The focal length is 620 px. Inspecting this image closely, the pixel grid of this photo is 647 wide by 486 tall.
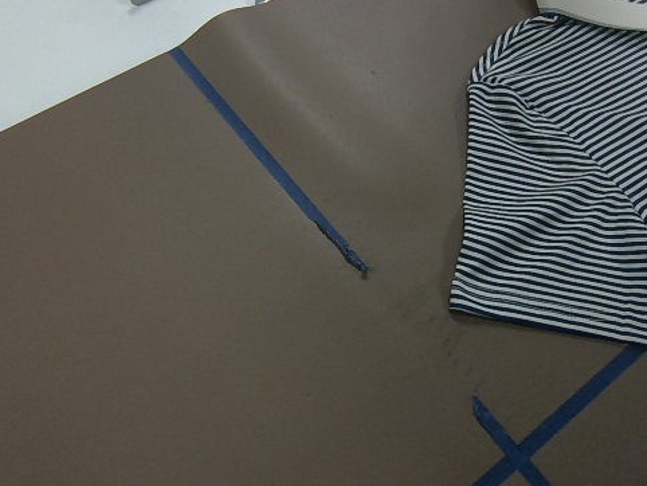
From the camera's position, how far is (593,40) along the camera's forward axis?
538 millimetres

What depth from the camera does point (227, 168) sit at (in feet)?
1.527

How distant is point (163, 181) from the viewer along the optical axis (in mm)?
458

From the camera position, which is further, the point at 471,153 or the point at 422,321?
the point at 471,153

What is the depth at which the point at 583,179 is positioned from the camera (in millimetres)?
471

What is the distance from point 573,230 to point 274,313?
22.4cm

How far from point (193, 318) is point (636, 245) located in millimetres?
315

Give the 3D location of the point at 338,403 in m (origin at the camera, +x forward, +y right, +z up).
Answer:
(0.391, 0.010, -0.100)

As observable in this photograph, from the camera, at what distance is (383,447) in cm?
38.0

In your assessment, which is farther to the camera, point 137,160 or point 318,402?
point 137,160

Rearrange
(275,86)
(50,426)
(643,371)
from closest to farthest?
(50,426) < (643,371) < (275,86)

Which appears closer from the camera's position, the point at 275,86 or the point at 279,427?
the point at 279,427

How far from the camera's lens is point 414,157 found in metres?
0.478

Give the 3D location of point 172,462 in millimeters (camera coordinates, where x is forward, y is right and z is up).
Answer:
(371, -89, -130)

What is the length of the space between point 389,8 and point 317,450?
37.8cm

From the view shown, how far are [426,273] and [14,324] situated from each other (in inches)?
10.84

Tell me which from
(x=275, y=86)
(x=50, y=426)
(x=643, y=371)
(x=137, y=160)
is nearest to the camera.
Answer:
(x=50, y=426)

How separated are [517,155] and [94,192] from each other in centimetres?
31.7

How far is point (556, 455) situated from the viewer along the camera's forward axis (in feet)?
1.251

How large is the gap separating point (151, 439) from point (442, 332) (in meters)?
0.195

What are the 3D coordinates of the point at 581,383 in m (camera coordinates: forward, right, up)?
(0.402, 0.165, -0.090)

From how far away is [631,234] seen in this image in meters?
0.451

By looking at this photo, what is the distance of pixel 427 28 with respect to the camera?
0.540 metres
